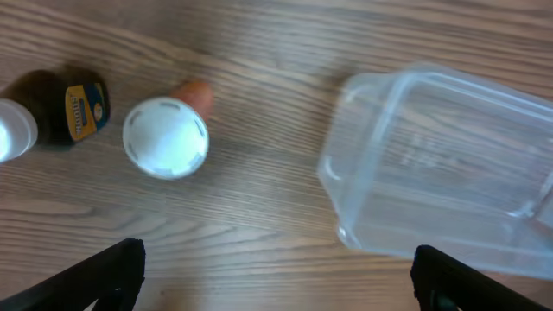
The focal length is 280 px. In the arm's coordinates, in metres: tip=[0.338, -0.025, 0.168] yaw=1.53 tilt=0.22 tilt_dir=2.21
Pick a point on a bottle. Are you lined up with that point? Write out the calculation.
Bottle: at (54, 102)
Going straight down, the gripper lands at: (244, 133)
Offset right in the image ≈ -0.115 m
Offset up in the image ≈ 0.040 m
Image right, in the arm's axes = (cos(yaw), sin(yaw)) = (cos(1.53), sin(1.53)) = (0.041, 0.999)
Image up, in the arm's axes = (-sin(yaw), cos(yaw)) = (-0.999, 0.041)
Move = offset right × image right + offset up × image up = -0.115 × (0.041, 0.999) + 0.040 × (-0.999, 0.041) = (-0.045, -0.113) m
New position = tip + move = (0.338, -0.025) + (-0.045, -0.113) = (0.293, -0.138) m
Distance to move = √((-0.045)² + (-0.113)²) = 0.122 m
Lined up (within 0.02 m)? 0.122 ≥ 0.02, so no
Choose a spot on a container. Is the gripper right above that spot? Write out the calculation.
Container: at (436, 161)
Going straight down, the gripper lands at: (244, 133)
Offset right in the image ≈ 0.208 m
Offset up in the image ≈ -0.037 m
Image right, in the arm's axes = (cos(yaw), sin(yaw)) = (cos(1.53), sin(1.53)) = (0.041, 0.999)
Image up, in the arm's axes = (-sin(yaw), cos(yaw)) = (-0.999, 0.041)
Move = offset right × image right + offset up × image up = 0.208 × (0.041, 0.999) + (-0.037) × (-0.999, 0.041) = (0.045, 0.206) m
New position = tip + move = (0.338, -0.025) + (0.045, 0.206) = (0.383, 0.181) m
Distance to move = √(0.045² + 0.206²) = 0.211 m
Lined up (within 0.02 m)? 0.211 ≥ 0.02, so no
